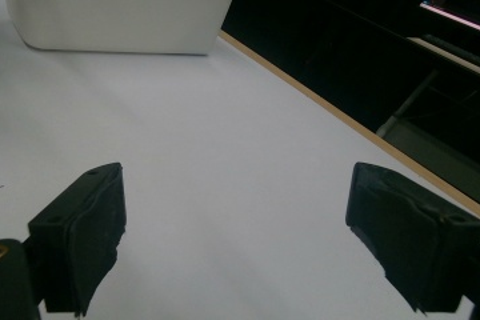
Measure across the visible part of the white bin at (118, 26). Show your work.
Real size: about 26.0 cm
Opposite edges: (16, 27), (219, 27)
Size in the image = 219 - 16 = 203 px
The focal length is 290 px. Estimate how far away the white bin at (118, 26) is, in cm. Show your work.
Depth = focal length * real size / size in the image = 290 * 26.0 / 203 = 37.1 cm
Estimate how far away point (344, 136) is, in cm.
41.3
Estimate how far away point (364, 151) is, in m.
0.400
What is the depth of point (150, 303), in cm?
16.1
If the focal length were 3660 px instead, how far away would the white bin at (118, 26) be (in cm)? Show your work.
Depth = focal length * real size / size in the image = 3660 * 26.0 / 203 = 468.8 cm
